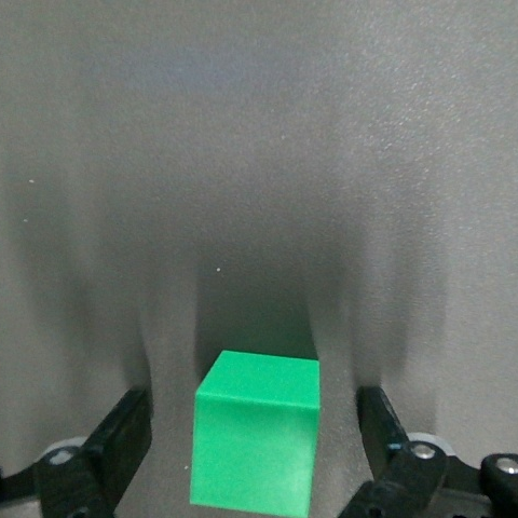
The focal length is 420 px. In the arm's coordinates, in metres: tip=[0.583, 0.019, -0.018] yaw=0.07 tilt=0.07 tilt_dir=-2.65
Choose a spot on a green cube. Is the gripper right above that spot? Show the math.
Green cube: pixel (259, 441)
Spot straight below the gripper: (256, 421)
Gap right in the image ≈ 0.007 m
Gap up in the image ≈ 0.018 m, after correcting for the viewing angle (in raw pixels, the point is below the landing spot)
Image right, in the arm's axes = (cos(yaw), sin(yaw)) = (cos(0.07), sin(0.07)) = (0.998, 0.070)
Image up, in the arm's axes = (-sin(yaw), cos(yaw)) = (-0.070, 0.998)
Move = gap right × image right + gap up × image up = 0.007 × (0.998, 0.070) + 0.018 × (-0.070, 0.998) = (0.006, 0.018) m
Target = tip + move = (0.583, 0.019) + (0.006, 0.018) = (0.589, 0.037) m
Length of the move = √(0.006² + 0.018²) = 0.019 m
Lined up (within 0.02 m)? 0.019 < 0.02, so yes
